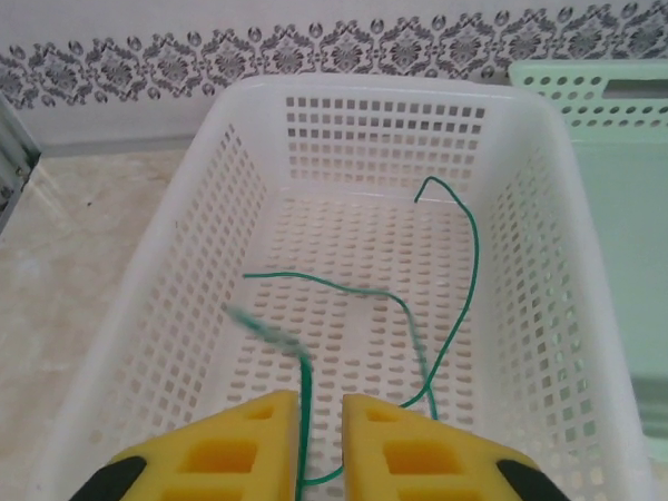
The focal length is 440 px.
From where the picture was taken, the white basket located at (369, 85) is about 14 in away.
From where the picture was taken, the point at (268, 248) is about 15 in away.
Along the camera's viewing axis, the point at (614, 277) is 14 in out.
